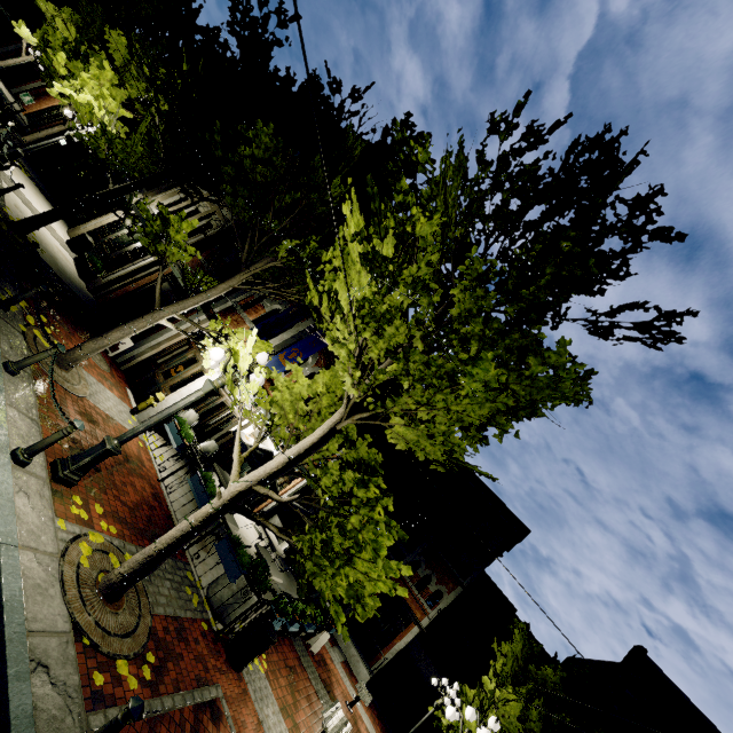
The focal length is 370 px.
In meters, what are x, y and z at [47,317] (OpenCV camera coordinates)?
(-7.91, -1.21, 9.09)

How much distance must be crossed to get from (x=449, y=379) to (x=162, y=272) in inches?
287

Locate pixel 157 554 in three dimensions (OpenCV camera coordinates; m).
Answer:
(-2.95, 2.66, 5.18)

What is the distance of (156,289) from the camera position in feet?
28.1

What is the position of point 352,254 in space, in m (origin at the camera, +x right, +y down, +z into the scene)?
(-0.24, -1.86, 6.11)

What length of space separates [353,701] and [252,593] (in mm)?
9308

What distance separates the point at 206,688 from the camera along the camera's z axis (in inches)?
236

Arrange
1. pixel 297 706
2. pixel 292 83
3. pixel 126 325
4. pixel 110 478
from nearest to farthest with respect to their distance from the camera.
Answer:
pixel 110 478
pixel 126 325
pixel 297 706
pixel 292 83

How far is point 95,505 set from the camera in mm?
6129

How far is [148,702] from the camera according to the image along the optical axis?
4664 millimetres

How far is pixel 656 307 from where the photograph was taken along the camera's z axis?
461cm

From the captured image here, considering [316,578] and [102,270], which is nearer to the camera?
[316,578]

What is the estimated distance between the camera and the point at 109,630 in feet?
15.6

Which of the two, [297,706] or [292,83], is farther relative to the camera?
[292,83]

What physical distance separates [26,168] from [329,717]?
24613mm

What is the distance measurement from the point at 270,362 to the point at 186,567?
19.2 feet

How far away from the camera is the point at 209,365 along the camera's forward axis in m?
9.90

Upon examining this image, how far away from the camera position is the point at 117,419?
9.24 m

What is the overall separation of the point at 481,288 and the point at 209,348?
24.5 feet

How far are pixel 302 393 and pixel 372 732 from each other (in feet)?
52.2

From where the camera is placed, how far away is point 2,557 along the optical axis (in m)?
3.97

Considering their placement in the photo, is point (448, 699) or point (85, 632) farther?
point (448, 699)

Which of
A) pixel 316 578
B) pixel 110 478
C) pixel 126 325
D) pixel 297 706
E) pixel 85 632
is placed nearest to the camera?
pixel 316 578
